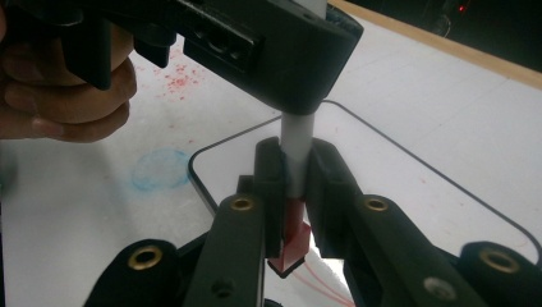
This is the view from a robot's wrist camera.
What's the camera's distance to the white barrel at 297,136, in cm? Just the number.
8.6

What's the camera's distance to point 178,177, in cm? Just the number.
21.3

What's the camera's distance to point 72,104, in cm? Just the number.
13.4

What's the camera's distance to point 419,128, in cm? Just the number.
26.1

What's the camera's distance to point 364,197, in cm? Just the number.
7.3

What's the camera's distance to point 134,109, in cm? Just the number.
27.2

